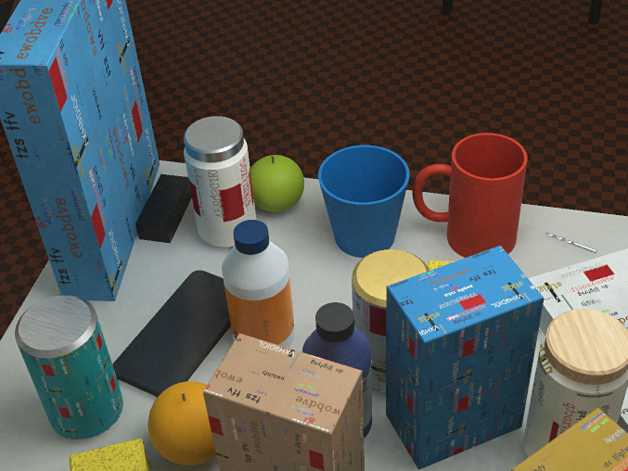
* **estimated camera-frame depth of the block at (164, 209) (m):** 1.014
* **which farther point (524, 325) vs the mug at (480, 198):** mug at (480, 198)
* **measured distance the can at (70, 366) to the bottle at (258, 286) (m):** 0.170
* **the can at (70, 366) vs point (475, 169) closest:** can at (70, 366)
